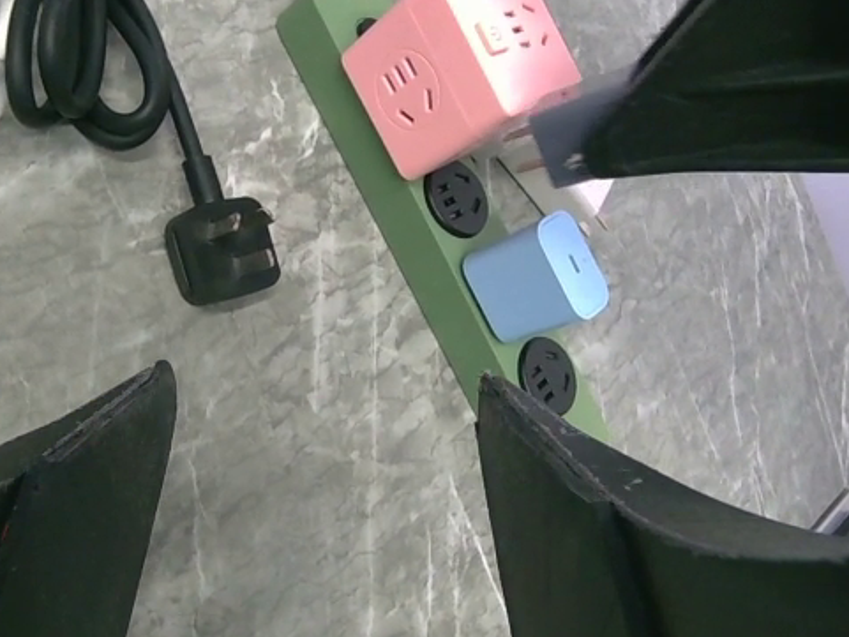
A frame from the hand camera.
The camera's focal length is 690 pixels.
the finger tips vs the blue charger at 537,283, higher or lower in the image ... lower
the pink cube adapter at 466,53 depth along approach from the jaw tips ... 14.0 cm
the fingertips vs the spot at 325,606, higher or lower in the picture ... higher
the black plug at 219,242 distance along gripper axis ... 9.0 cm
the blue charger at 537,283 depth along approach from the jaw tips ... 9.7 cm
